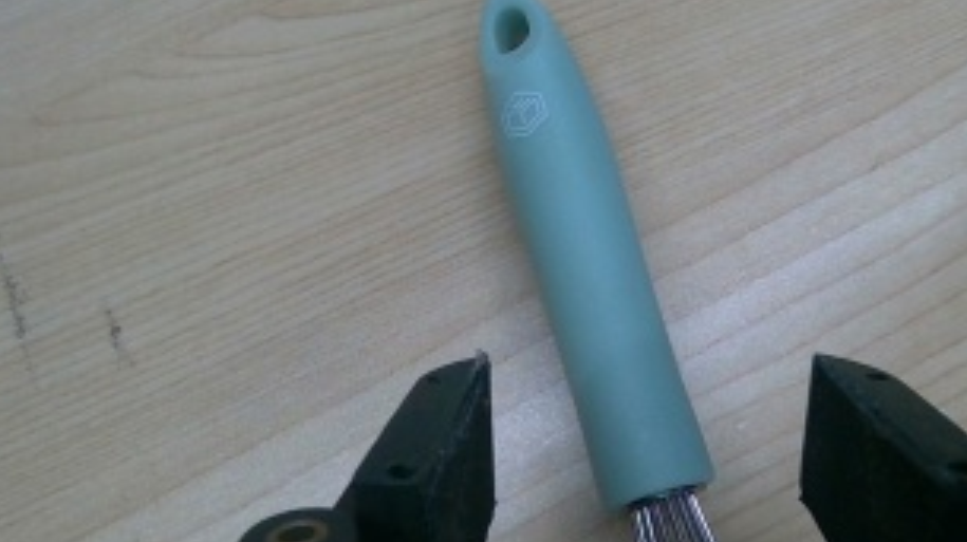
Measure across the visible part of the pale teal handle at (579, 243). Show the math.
Real size ≈ 2.1 cm
Edges: (535, 257), (632, 227)
Size in the image = √((632 - 535)² + (257 - 227)²) = 102 px
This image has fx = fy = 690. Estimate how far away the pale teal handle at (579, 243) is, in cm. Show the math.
Depth = focal length × real size / size in the image = 690 × 2.1 / 102 = 14.2 cm
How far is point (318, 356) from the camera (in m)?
0.16
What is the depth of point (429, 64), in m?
0.17
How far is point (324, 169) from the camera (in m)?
0.17
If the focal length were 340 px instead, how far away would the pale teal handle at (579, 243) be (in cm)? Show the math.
Depth = focal length × real size / size in the image = 340 × 2.1 / 102 = 7.0 cm
